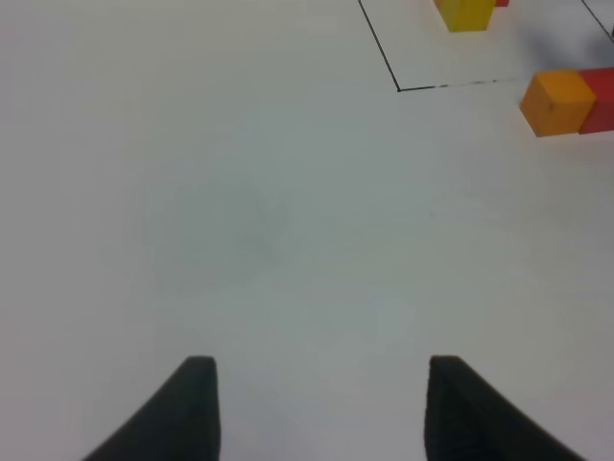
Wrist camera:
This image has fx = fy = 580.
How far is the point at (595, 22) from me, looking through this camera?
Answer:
Around 63.7 centimetres.
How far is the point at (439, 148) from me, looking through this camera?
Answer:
Around 50.6 centimetres.
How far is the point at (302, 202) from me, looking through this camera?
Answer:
Around 46.1 centimetres.
